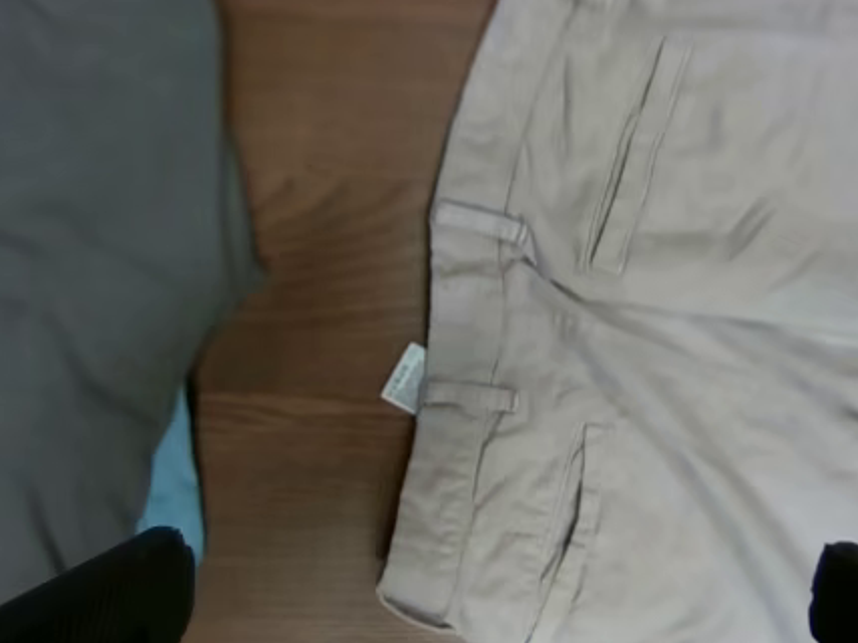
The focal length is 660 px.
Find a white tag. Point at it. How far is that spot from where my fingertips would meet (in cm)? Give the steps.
Where the fingertips would meet: pixel (500, 567), depth: about 9.5 cm
White tag: pixel (398, 392), depth: about 37.9 cm
Forward = object depth - fingertip depth = 37.9 - 9.5 = 28.4 cm
Right of the fingertips: about -6.2 cm
Down from the fingertips: about -0.1 cm
Total distance = sqrt(forward^2 + right^2 + down^2) = sqrt(28.4^2 + (-6.2)^2 + (-0.1)^2) = 29.1 cm
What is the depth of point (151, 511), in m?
0.358
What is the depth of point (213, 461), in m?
0.372
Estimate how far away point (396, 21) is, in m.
0.360
